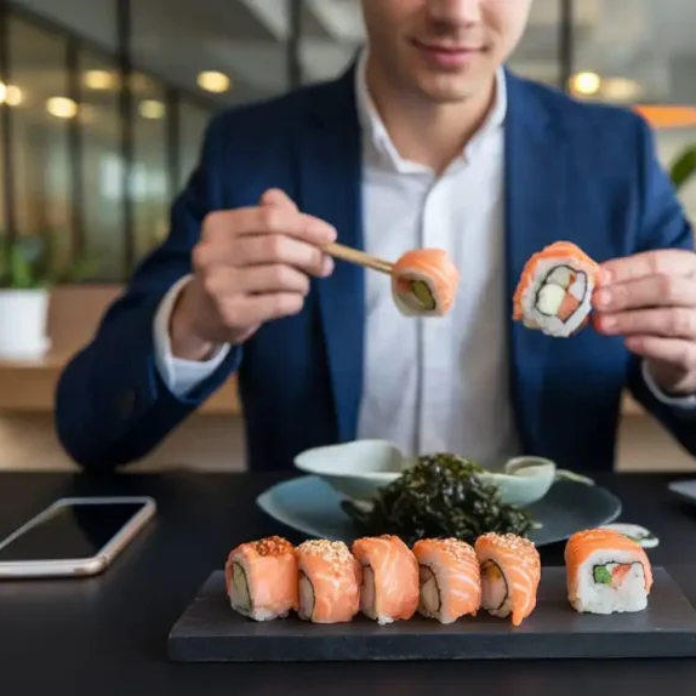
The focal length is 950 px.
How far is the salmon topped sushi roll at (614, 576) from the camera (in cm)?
62.5
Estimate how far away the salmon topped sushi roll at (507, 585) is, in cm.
61.7
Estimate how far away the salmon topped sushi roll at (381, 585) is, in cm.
61.4
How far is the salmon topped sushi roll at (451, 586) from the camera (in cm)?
61.5
